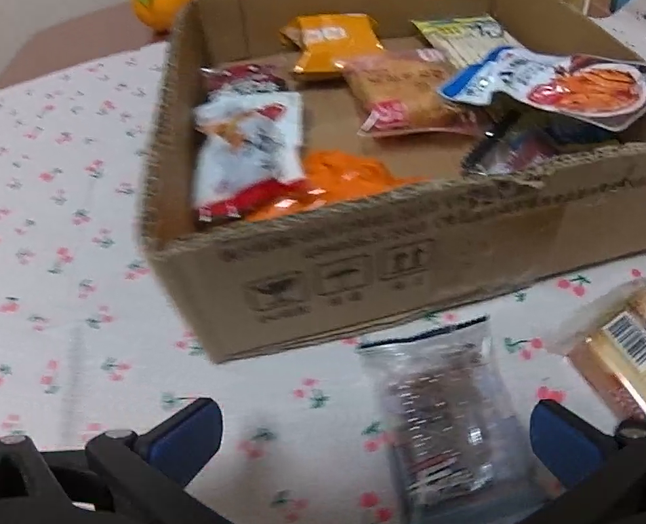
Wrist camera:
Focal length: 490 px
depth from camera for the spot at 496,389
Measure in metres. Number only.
0.173

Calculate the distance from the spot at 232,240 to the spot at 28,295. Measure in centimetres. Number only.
16.5

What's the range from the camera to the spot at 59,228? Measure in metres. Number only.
0.264

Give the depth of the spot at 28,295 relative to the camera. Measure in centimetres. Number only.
23.6

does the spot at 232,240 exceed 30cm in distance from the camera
nope

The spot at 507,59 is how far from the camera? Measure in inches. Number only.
9.8

